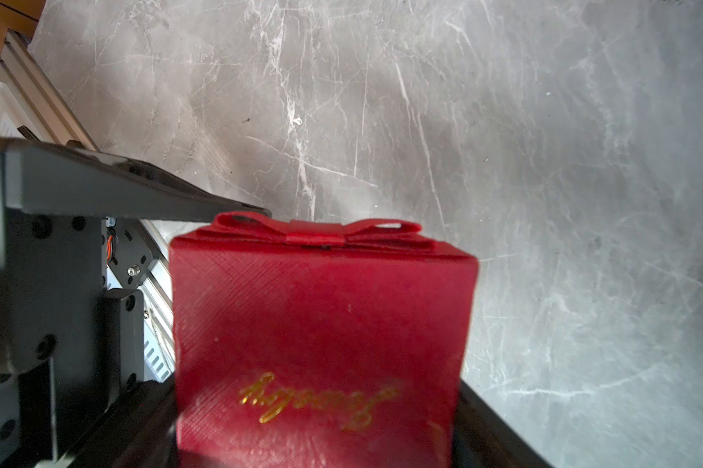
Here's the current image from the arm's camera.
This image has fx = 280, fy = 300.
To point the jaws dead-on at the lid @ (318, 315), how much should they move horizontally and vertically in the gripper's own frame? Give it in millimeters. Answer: right by 1 millimeter / up by 34 millimeters
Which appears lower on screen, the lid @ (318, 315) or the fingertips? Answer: the fingertips
